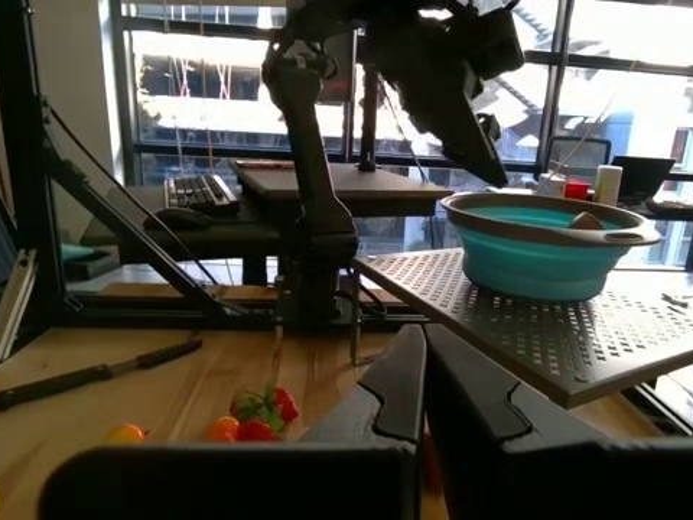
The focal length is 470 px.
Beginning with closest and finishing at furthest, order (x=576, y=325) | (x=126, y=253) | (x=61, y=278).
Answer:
1. (x=576, y=325)
2. (x=61, y=278)
3. (x=126, y=253)

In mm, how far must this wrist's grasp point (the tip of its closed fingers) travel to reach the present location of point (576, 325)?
324

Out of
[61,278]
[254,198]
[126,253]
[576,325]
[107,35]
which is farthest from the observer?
[107,35]

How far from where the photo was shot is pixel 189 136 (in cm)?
336.9

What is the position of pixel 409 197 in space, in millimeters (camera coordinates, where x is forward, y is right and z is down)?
(1061, 146, -144)

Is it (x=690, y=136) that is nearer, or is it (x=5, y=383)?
(x=5, y=383)

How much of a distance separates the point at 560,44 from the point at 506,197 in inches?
128.51

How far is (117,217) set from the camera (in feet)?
2.047

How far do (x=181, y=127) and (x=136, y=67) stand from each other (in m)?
0.479

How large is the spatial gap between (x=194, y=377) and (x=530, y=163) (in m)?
3.316

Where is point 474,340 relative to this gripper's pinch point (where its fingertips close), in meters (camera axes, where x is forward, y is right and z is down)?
(0.253, 0.081, 0.045)

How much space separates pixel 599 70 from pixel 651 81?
0.400 metres

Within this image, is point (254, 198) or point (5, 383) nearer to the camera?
point (5, 383)

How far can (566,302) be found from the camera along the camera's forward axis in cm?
42.3

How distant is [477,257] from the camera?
433 millimetres

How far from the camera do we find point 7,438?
440 millimetres

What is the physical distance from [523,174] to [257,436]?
337.6 centimetres

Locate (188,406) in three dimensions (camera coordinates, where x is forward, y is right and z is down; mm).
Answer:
(494, -161, 151)

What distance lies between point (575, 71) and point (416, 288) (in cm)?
344.2

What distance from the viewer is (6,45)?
1.816ft

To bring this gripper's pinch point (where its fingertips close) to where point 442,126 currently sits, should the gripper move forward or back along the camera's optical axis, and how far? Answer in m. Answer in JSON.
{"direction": "forward", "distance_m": 0.255}

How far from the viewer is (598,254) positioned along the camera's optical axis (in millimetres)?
377

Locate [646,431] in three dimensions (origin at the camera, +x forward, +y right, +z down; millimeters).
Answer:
(464, 315, 180)

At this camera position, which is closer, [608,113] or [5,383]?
[5,383]

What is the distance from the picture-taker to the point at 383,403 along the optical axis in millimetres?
66

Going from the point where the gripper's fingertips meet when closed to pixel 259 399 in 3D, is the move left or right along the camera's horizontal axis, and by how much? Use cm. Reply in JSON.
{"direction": "left", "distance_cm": 10.5}

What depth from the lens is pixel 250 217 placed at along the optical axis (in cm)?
104.5
